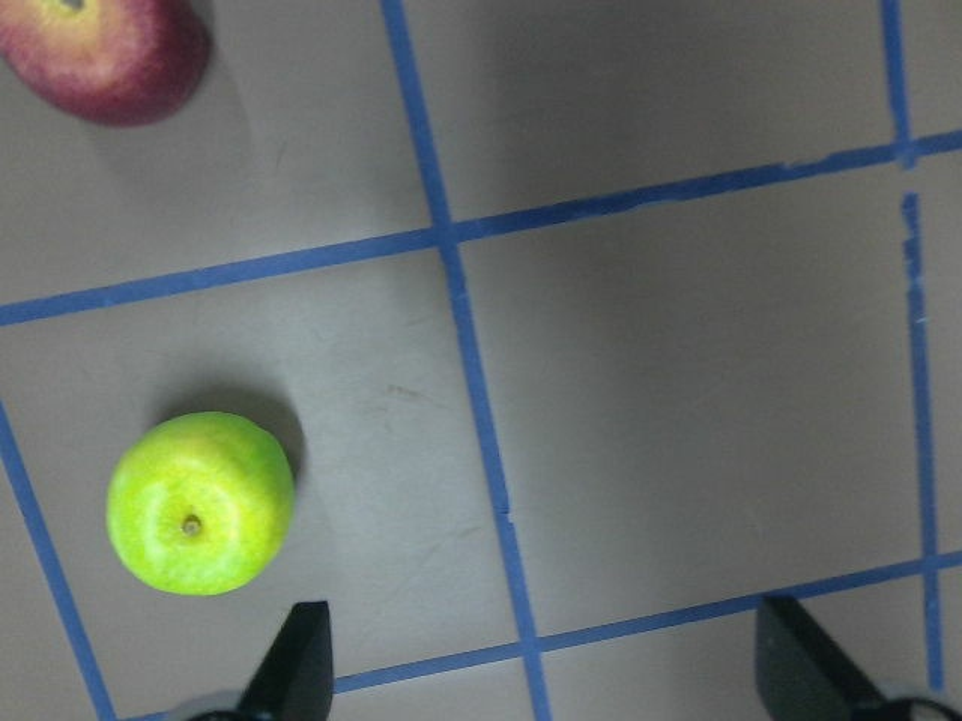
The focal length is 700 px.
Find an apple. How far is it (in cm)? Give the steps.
Pixel: (202, 488)
Opposite edges: (200, 413), (200, 594)
Apparent size = 594 − 413 = 181 px
True size ≈ 8.0 cm
Distance from the camera = focal length × true size / apparent size = 700 × 8.0 / 181 = 30.9 cm
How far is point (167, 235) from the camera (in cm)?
33.7
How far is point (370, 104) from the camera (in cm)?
33.1
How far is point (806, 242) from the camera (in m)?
0.36
